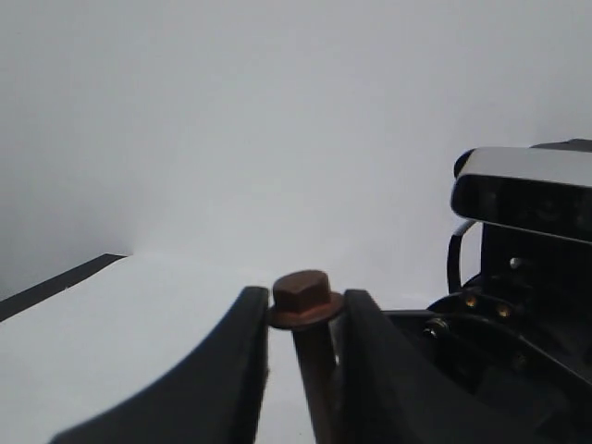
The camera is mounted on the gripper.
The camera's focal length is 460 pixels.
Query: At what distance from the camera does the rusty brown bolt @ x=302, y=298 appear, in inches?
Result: 4.2 inches
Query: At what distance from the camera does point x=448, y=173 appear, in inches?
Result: 24.0 inches
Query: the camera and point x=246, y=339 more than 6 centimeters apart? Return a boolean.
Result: True
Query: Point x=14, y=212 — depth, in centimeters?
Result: 84.0 centimeters
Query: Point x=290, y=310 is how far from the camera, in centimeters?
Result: 10.9 centimeters
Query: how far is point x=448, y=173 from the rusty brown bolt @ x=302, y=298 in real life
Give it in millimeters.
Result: 544 millimeters
